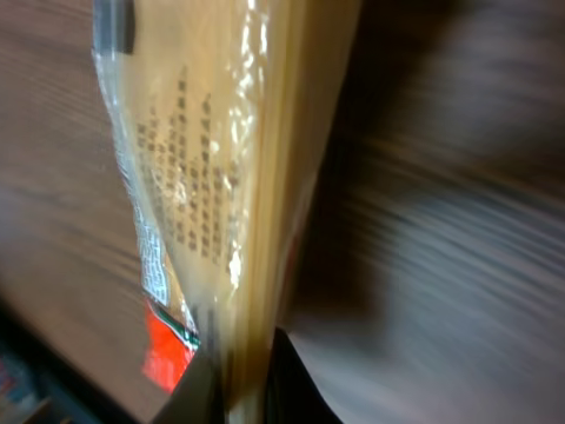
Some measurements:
(1) What distance separates the spot at pixel <68, 192> from the camera?
Options: 9.8 cm | 20.8 cm
Solution: 20.8 cm
(2) how far past the spot at pixel <374, 368> is the spot at pixel <22, 360>, depth-wise
Options: 9.3 cm | 20.4 cm | 13.8 cm
Solution: 20.4 cm
(3) I'm wondering how far the spot at pixel <22, 360> is from the spot at pixel <68, 192>.
Options: 11.2 cm | 5.2 cm | 2.4 cm | 24.1 cm
Solution: 24.1 cm
(4) I need to know if the spot at pixel <513, 345> is closer than 20 cm to the camera.
Options: No | Yes
Solution: Yes
(5) How far from the camera would you say the spot at pixel <52, 41> is?
Options: 7.9 cm | 31.1 cm | 61.8 cm | 15.7 cm
Solution: 15.7 cm
(6) How long would a straight line from the spot at pixel <511, 390> to the spot at pixel <377, 230> be?
Options: 5.8 cm | 2.9 cm
Solution: 5.8 cm
(7) Quick one: depth of the spot at pixel <377, 230>?
Options: 7.1 cm | 11.4 cm | 4.5 cm
Solution: 11.4 cm
(8) What's the distance to the spot at pixel <511, 390> from the camera position?
Options: 6.8 cm | 32.0 cm | 11.4 cm | 19.1 cm
Solution: 11.4 cm
